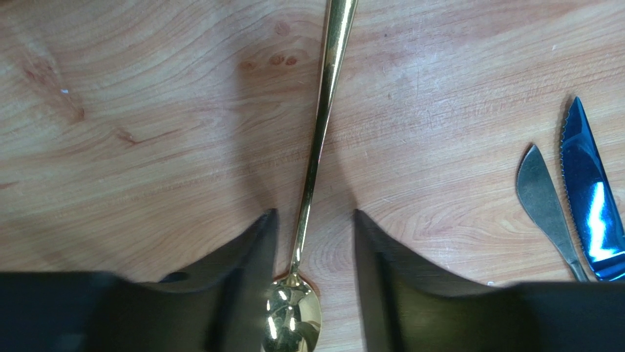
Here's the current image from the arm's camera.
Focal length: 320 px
Is it more than 10 in from the camera to the gold spoon at [317, 147]? True or false?
False.
distance from point [477, 266] to the gold spoon at [317, 147] (inches)?
Looks like 4.5 in.
Tell me the distance from the camera to point [375, 272]. I need it in inches.
Depth: 3.4 in.
what's the real distance point [36, 266] to point [221, 282]
I need it in inches.
roughly 6.4 in
What is the distance between the camera and point [36, 266] (inches)?
Somewhere near 6.5 in.
Please tell me the depth of point [469, 217] as seen from the camera. I need it in inches.
I'd say 6.1 in.
